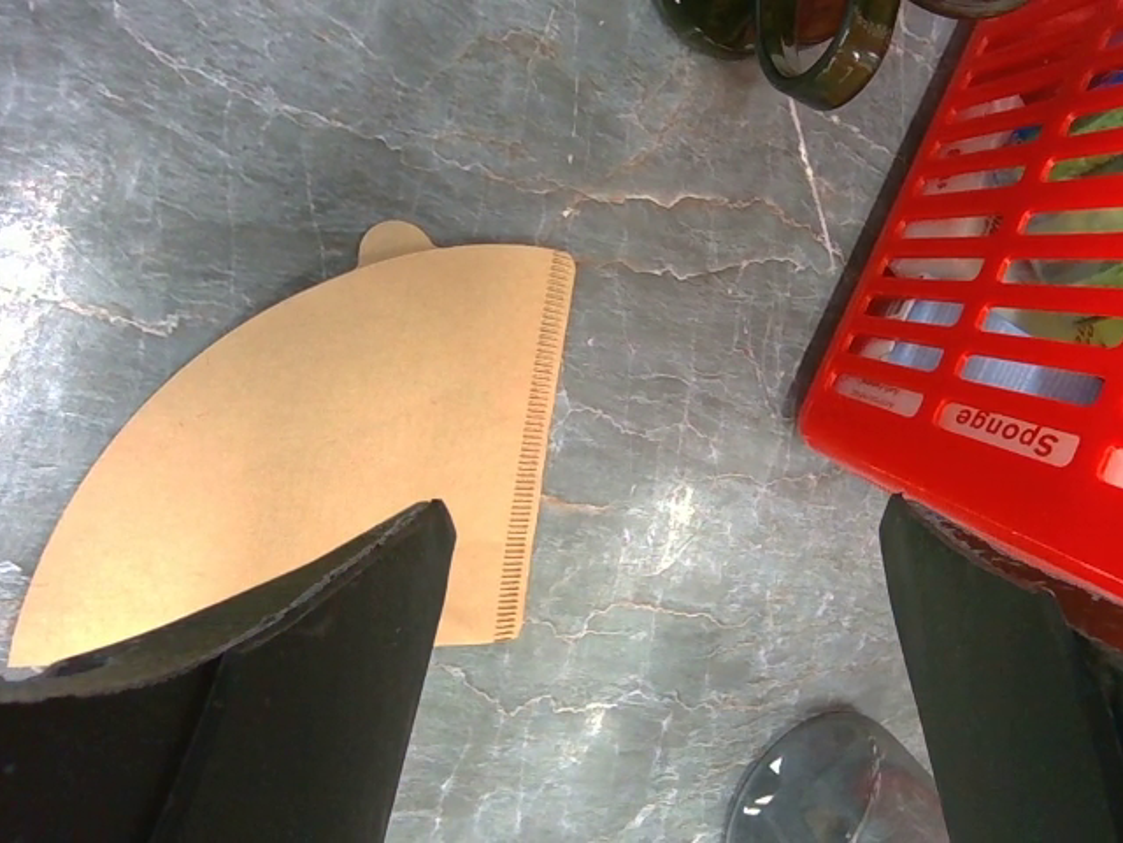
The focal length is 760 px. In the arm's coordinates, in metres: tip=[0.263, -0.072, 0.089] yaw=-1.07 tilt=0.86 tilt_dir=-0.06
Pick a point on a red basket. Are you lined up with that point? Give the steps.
Red basket: at (1011, 457)
Spot straight below the gripper: (519, 446)
Offset right in the image ≈ 0.088 m
Offset up in the image ≈ 0.004 m
Image right, in the arm's axes = (cos(yaw), sin(yaw)) = (cos(-1.07), sin(-1.07)) = (0.480, -0.877)
Image up, in the arm's axes = (-sin(yaw), cos(yaw)) = (0.877, 0.480)
Move = offset right × image right + offset up × image up = 0.088 × (0.480, -0.877) + 0.004 × (0.877, 0.480) = (0.046, -0.075) m
New position = tip + move = (0.263, -0.072) + (0.046, -0.075) = (0.309, -0.147) m
Length of the move = √(0.046² + (-0.075)²) = 0.088 m
Lined up (within 0.02 m)? 0.088 ≥ 0.02, so no
